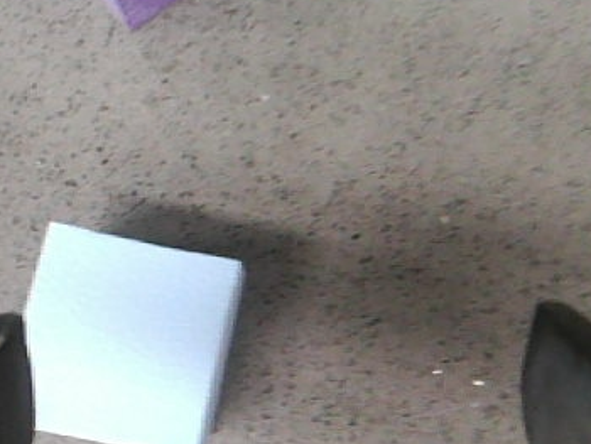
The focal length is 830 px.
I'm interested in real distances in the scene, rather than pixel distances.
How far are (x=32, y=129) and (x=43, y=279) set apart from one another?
0.094 metres

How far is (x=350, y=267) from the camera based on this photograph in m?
0.315

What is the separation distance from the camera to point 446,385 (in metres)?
0.312

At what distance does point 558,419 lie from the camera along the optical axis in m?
0.108

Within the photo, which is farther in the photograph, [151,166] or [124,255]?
[151,166]

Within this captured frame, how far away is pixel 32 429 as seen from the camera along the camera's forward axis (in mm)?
117

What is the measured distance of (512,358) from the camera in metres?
0.314

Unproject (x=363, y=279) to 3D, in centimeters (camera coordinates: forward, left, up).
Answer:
(31.5, -2.6, -2.1)

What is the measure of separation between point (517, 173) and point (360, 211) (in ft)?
0.207

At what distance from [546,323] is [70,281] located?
0.544ft

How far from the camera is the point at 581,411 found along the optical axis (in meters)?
0.101

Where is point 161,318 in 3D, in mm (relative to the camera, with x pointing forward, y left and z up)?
(244, 39, -28)

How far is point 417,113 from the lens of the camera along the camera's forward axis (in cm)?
32.5

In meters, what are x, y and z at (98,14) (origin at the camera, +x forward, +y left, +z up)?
(0.324, 0.078, 0.082)

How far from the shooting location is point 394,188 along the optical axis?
0.320 m

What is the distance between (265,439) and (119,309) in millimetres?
91

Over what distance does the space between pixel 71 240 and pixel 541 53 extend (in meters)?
0.198

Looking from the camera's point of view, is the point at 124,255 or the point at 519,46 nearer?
the point at 124,255

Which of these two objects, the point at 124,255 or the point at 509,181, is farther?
the point at 509,181

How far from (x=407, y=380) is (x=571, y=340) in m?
0.211

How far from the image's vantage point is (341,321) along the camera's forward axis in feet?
1.027
